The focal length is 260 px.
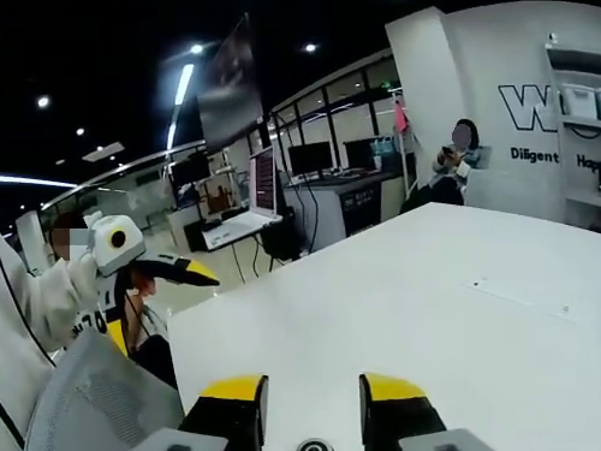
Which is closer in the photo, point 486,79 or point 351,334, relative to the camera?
point 351,334

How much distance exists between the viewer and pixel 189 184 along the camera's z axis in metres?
3.767

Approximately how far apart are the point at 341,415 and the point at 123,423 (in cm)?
29.7

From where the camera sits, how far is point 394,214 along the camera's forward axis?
8.425ft

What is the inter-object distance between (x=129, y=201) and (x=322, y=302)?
18.880ft

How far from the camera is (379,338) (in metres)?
0.380

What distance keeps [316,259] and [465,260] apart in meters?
0.427

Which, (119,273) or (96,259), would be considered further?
(119,273)

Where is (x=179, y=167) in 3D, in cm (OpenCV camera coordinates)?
(-186.1, -93.7, 357.9)

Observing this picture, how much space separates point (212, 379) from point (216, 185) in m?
4.555

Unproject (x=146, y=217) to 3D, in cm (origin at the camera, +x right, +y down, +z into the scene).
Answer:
(-337.7, -27.3, 485.8)

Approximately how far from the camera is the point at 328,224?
238.5 cm

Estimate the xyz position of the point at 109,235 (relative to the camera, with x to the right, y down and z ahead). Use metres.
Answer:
(-0.240, 0.004, 0.256)

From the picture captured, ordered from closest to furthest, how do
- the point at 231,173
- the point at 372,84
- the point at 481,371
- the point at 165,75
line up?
the point at 481,371, the point at 165,75, the point at 372,84, the point at 231,173

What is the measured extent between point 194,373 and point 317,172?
2.832 meters

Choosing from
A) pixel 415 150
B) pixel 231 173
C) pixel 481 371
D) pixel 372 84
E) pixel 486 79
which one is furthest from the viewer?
pixel 231 173

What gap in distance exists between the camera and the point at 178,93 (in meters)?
2.892

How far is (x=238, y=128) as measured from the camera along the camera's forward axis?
0.749 m

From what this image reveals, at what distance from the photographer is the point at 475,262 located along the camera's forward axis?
0.523 metres

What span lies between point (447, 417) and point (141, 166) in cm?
622.2

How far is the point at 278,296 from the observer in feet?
1.923

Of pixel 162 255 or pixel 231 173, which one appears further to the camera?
pixel 231 173

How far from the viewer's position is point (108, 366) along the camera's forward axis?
247mm
